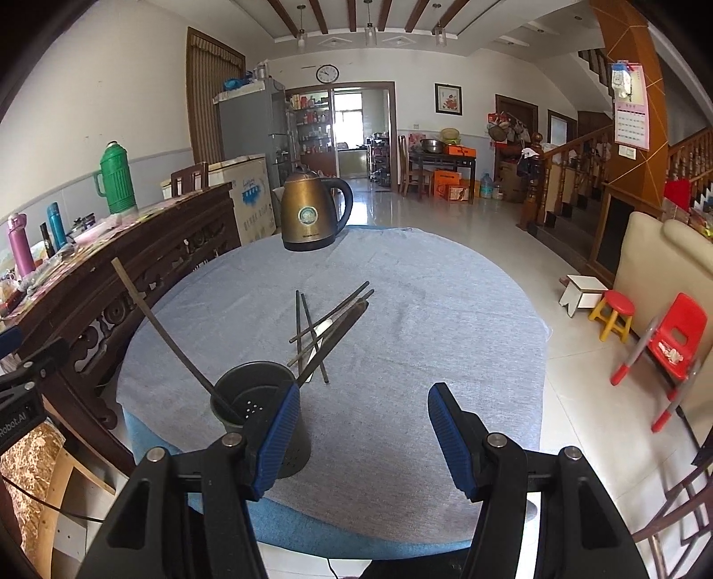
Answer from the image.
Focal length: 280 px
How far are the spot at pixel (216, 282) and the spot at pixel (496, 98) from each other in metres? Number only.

5.36

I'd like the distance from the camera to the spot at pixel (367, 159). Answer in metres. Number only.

4.36

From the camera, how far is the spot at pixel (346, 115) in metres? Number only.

3.80

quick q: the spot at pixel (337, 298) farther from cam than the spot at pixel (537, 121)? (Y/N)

N

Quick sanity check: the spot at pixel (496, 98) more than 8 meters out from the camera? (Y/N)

N

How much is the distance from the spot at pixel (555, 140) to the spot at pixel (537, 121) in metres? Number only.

0.59

